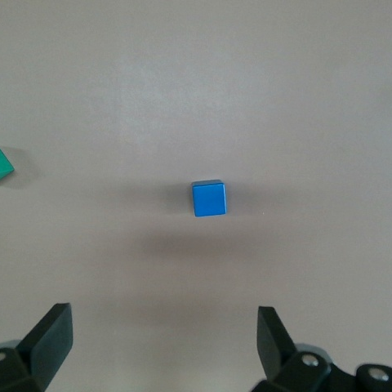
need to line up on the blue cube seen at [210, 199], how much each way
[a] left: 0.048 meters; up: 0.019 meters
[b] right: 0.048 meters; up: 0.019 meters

b

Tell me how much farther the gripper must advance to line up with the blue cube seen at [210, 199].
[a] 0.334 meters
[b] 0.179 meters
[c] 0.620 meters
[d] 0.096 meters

a

